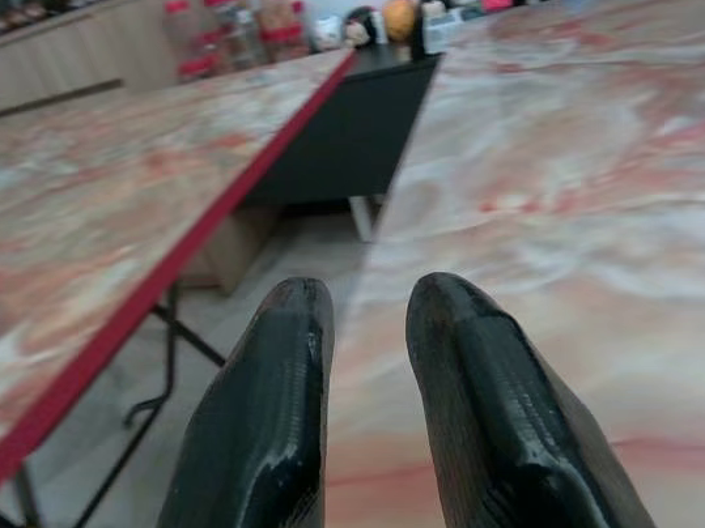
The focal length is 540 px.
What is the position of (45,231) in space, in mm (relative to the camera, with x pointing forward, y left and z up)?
(483, 289, 30)

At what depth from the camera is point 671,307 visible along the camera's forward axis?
207 millimetres

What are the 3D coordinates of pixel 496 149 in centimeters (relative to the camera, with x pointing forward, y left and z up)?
(36.9, -9.9, 8.0)

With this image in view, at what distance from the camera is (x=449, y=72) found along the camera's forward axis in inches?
22.41

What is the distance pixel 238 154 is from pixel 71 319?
0.830ft

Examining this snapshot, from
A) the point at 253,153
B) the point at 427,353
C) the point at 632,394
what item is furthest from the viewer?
the point at 253,153

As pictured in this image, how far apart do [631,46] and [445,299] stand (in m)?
0.505

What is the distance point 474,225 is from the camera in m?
0.294

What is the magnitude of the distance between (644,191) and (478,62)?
13.57 inches

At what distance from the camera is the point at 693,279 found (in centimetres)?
21.7

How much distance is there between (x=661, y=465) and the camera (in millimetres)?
158

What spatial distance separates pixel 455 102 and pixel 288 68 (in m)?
0.424

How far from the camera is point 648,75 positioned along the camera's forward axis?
41.4 cm

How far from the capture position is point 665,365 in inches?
7.35

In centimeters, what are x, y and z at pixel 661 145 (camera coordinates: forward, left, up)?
(31.4, -18.1, 7.0)

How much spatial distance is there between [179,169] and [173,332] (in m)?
0.534

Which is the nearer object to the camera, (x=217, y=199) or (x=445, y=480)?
(x=445, y=480)

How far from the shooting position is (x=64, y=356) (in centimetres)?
29.7

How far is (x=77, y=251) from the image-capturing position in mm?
422

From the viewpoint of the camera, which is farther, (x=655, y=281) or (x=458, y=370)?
(x=655, y=281)

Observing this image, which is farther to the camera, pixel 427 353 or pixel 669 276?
pixel 669 276

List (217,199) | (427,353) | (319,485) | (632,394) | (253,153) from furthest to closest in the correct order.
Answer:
1. (253,153)
2. (217,199)
3. (632,394)
4. (427,353)
5. (319,485)

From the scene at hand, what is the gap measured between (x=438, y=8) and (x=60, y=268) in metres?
1.361
